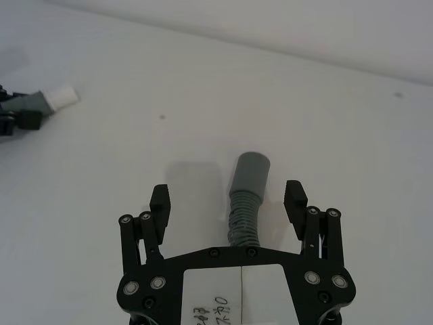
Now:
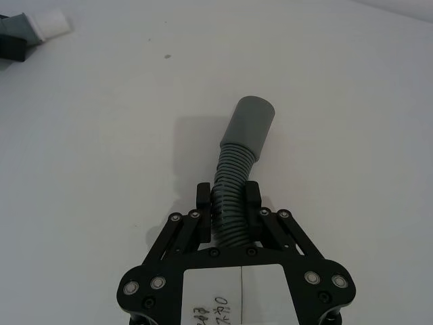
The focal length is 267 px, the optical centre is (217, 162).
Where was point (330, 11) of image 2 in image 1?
[296, 71]
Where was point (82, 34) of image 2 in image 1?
[88, 103]
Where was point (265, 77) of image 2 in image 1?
[248, 130]
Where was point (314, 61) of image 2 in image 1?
[287, 113]
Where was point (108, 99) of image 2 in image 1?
[115, 158]
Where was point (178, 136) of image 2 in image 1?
[178, 186]
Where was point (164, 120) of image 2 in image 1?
[165, 172]
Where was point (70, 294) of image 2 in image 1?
out of view
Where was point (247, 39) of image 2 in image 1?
[230, 99]
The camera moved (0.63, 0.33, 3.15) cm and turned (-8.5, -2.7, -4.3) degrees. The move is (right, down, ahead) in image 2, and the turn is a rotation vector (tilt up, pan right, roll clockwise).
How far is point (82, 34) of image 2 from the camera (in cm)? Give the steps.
In image 1: (88, 103)
Lens distortion: small
Without the rotation = (88, 103) rotated by (8.5, 2.7, 4.3) degrees = (104, 52)
Parallax in x = 104 - 82 = 22 px
Pixels from centre = 104 - 217 = -113 px
Depth = (focal length * move right - pixels from centre * move ahead) / parallax = (267 * 0.63 - (-113) * 3.15) / 22 = (168.21 - (-355.95)) / 22 = 524.16 / 22 = 23.8 cm
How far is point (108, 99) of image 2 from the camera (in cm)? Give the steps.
In image 1: (115, 158)
Lens distortion: small
Without the rotation = (115, 158) rotated by (8.5, 2.7, 4.3) degrees = (130, 111)
Parallax in x = 130 - 108 = 22 px
Pixels from centre = 130 - 217 = -87 px
Depth = (focal length * move right - pixels from centre * move ahead) / parallax = (267 * 0.63 - (-87) * 3.15) / 22 = (168.21 - (-274.05)) / 22 = 442.26 / 22 = 20.1 cm
